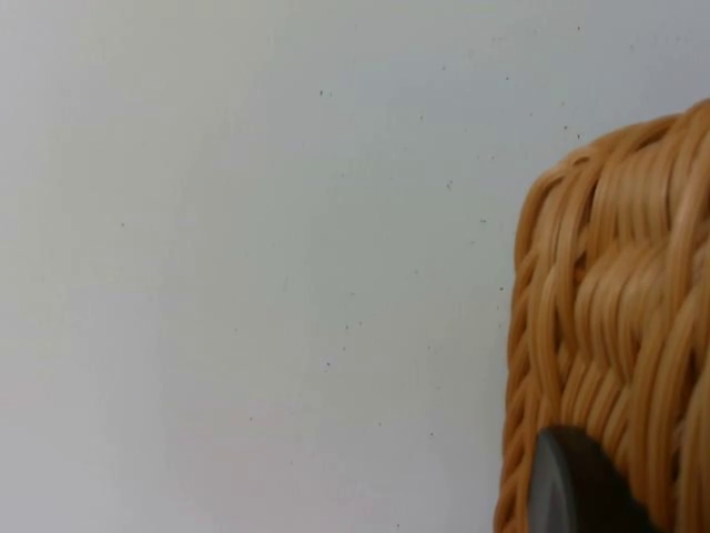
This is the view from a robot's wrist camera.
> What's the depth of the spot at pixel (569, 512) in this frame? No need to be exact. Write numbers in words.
ninety-one millimetres
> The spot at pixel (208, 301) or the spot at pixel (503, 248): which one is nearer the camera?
the spot at pixel (208, 301)
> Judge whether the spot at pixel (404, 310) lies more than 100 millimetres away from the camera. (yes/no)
yes
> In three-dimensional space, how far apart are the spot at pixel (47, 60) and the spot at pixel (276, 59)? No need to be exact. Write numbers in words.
sixty-three millimetres
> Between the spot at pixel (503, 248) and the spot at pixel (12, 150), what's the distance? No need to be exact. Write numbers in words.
one hundred fifty-seven millimetres
